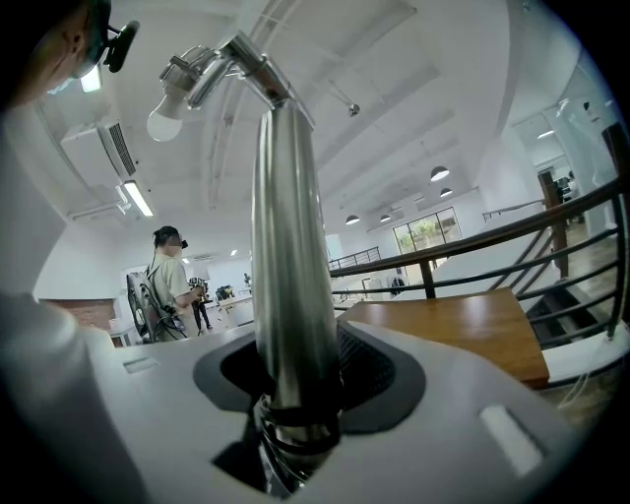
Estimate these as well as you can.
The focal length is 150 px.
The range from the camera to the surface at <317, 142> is 285 centimetres.
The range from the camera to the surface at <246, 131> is 198 centimetres.
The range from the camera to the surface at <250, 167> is 292 centimetres.
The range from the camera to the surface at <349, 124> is 248 centimetres.
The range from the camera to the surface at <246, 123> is 182 centimetres.
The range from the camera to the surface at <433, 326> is 49 centimetres.
